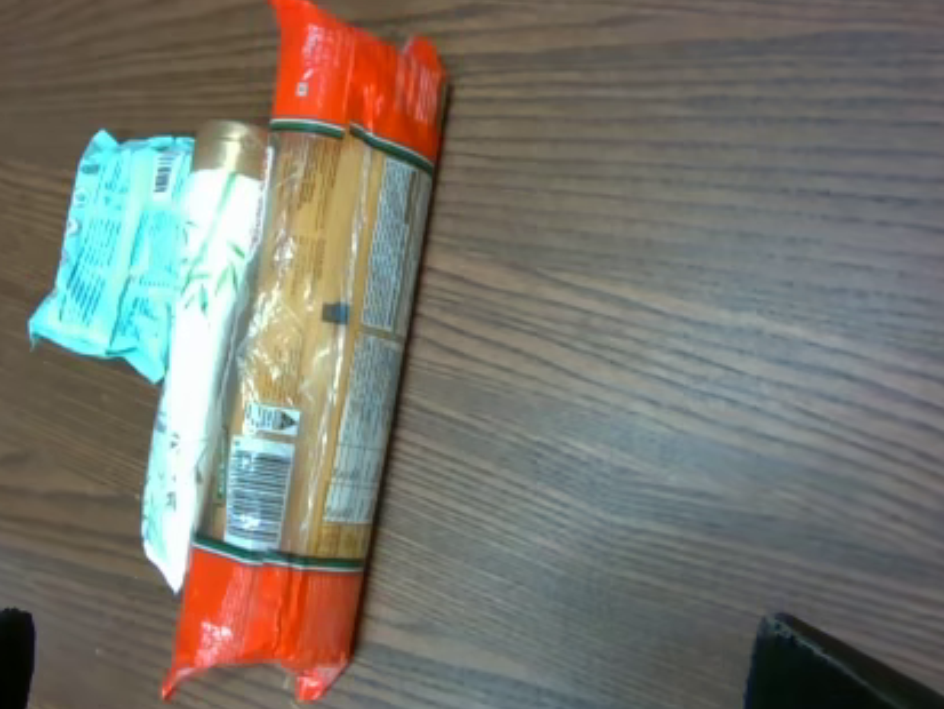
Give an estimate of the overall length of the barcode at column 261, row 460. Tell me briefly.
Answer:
Around 0.043 m, longest side.
